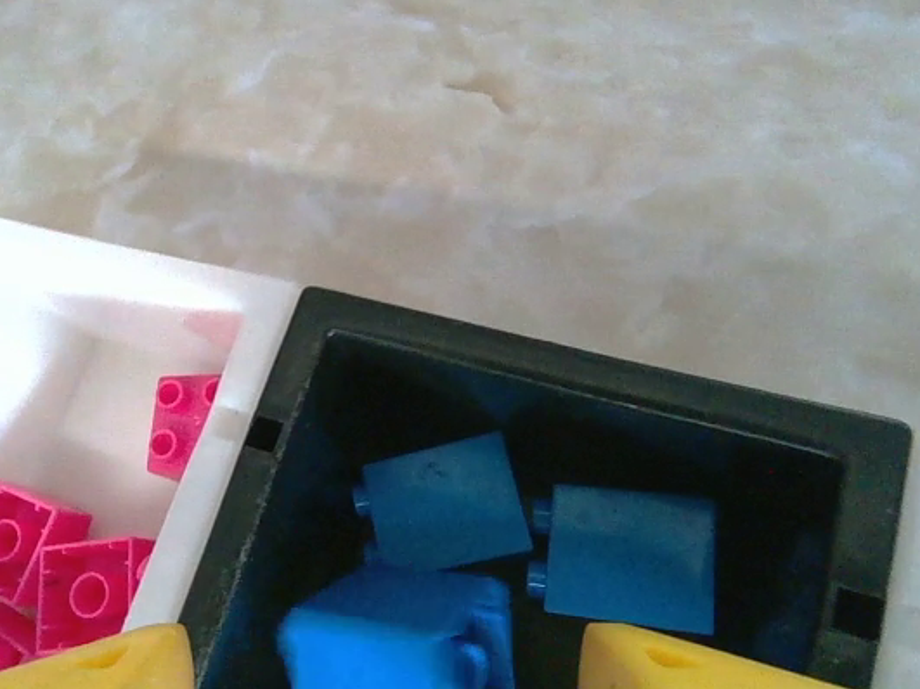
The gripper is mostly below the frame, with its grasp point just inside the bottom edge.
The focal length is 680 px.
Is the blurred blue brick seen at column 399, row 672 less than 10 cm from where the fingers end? yes
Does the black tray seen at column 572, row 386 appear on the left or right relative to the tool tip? right
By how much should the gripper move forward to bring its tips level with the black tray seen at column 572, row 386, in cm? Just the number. 5.2
